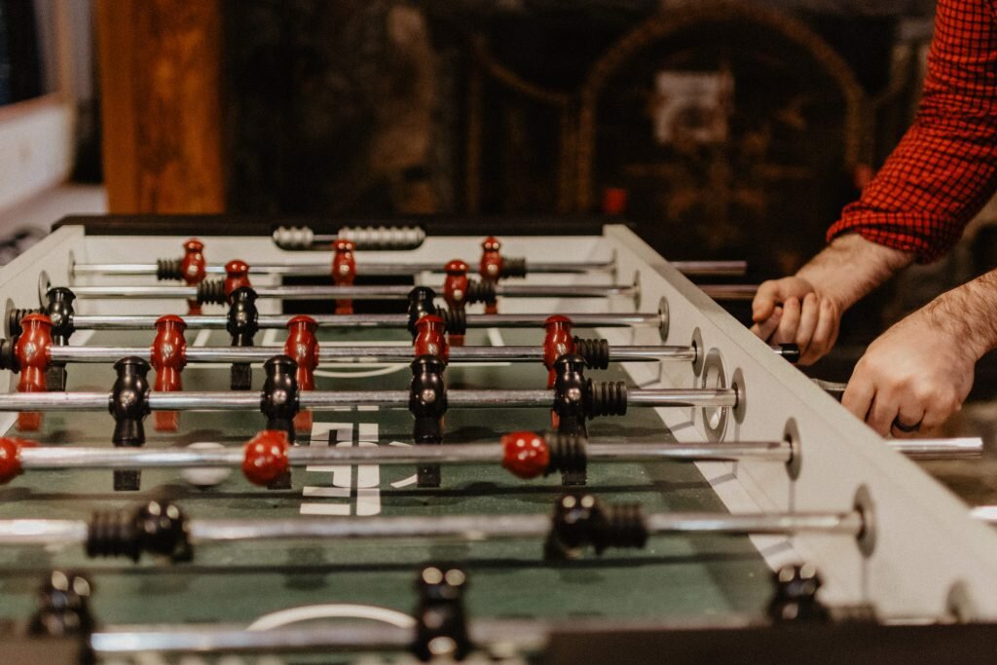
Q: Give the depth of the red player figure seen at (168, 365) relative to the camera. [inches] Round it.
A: 56 inches.
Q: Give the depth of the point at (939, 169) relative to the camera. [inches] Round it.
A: 69 inches.
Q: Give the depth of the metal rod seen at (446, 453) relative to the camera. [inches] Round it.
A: 46 inches.
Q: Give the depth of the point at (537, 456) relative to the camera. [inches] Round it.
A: 47 inches.
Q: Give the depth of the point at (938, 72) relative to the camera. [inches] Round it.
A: 69 inches.
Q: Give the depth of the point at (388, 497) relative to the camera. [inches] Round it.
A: 51 inches.
